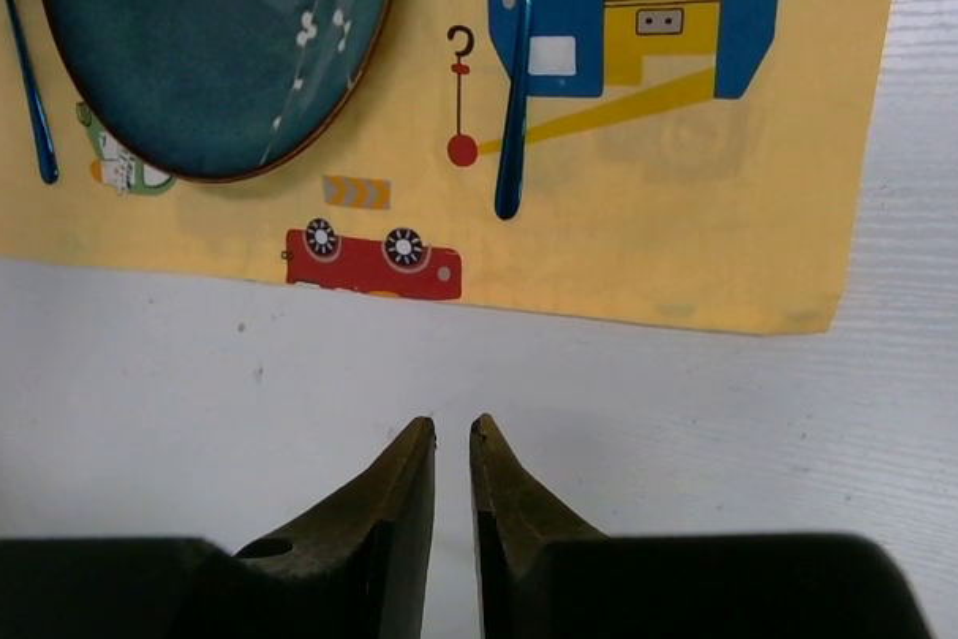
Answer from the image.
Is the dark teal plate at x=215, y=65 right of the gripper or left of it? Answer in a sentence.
In the photo, the dark teal plate is found to the left of the gripper.
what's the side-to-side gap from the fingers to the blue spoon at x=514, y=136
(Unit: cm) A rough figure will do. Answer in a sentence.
Laterally, the blue spoon at x=514, y=136 lies away from the gripper tips by 2 cm to the right.
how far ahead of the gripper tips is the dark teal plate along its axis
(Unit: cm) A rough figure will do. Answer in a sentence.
The dark teal plate lies ahead of the gripper tips, along the gripper axis, by 22 cm.
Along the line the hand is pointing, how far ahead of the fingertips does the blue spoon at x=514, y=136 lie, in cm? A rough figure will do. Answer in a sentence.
The approach depth from the fingertips to the blue spoon at x=514, y=136 is about 16 cm.
